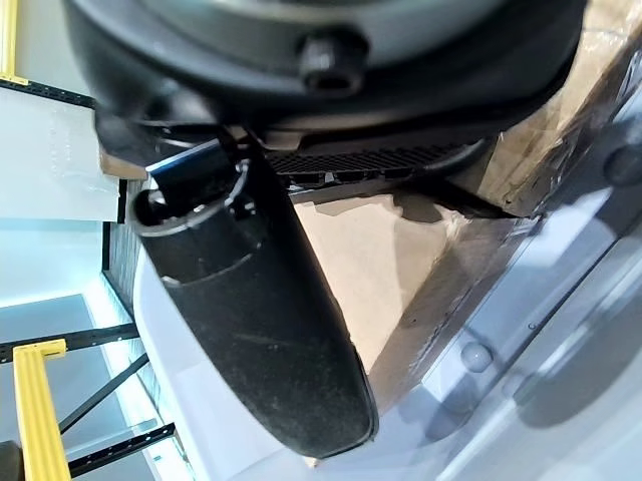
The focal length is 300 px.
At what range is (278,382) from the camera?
0.07m

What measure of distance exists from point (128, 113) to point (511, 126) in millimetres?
76

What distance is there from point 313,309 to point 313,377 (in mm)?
18

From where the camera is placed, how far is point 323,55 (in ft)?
0.15

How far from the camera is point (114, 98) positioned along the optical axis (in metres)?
0.05

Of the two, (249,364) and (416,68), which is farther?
(249,364)

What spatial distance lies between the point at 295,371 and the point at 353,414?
0.90 inches

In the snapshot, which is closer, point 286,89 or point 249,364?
point 286,89

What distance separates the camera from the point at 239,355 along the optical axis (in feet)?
0.22

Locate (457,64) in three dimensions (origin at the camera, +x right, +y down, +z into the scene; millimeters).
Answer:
(23, -31, 49)

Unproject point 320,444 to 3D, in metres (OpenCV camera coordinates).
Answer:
(0.000, 0.052, 0.081)

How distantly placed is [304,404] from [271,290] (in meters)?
0.03

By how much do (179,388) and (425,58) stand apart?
400 mm

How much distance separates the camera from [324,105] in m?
0.05

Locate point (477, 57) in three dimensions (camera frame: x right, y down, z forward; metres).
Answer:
(0.026, -0.032, 0.049)

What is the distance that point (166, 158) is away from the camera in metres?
0.06

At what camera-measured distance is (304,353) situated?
69 mm

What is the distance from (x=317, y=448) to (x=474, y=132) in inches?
3.42

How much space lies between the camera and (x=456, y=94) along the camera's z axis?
5.3 cm

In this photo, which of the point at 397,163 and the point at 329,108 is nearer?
the point at 329,108

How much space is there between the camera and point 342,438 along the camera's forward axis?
0.267 ft
